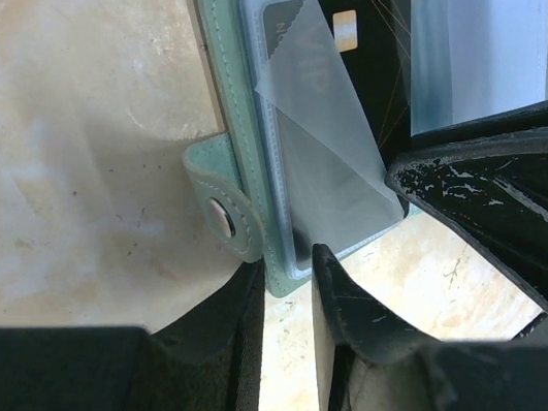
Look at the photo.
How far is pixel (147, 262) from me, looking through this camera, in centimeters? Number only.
13.2
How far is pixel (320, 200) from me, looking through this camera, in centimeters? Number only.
14.9
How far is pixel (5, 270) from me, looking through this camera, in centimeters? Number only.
11.2
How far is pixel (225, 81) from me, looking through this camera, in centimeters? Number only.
12.4
